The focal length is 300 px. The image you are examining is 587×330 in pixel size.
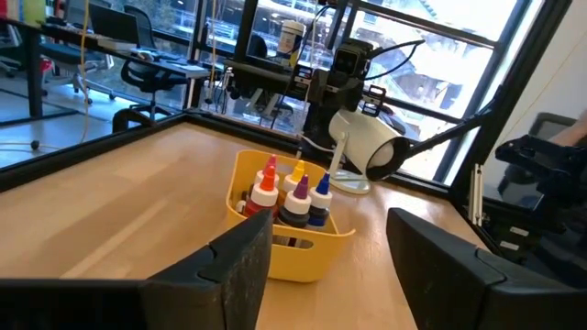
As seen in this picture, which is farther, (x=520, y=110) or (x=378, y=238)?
(x=520, y=110)

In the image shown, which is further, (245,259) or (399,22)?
(399,22)

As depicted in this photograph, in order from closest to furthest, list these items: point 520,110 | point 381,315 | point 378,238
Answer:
1. point 381,315
2. point 378,238
3. point 520,110

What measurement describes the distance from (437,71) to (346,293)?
2.985 m

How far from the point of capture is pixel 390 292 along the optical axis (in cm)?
37.8

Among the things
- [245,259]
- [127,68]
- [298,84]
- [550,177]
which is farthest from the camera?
[127,68]

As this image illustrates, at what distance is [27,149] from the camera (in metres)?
2.342

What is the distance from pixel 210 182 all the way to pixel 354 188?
0.305 meters

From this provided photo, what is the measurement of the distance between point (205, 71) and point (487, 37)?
8.343 feet

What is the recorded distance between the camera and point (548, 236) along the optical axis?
0.768 metres

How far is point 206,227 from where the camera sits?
398 mm

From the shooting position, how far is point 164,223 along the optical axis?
0.382m

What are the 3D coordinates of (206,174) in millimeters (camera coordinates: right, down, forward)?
(-164, 10, 543)

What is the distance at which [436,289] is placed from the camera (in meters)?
0.071

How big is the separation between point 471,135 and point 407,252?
0.778 m

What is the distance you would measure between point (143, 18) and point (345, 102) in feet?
10.032

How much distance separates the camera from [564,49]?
0.764m

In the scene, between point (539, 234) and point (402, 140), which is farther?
point (539, 234)

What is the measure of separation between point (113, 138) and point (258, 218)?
54.9 cm

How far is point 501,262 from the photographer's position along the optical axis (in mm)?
63

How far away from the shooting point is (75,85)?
354.2 centimetres

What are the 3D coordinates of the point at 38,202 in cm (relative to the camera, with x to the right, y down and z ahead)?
(-30.9, 4.0, 35.3)

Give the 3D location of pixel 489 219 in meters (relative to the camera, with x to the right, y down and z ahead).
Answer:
(0.502, 0.132, 0.767)
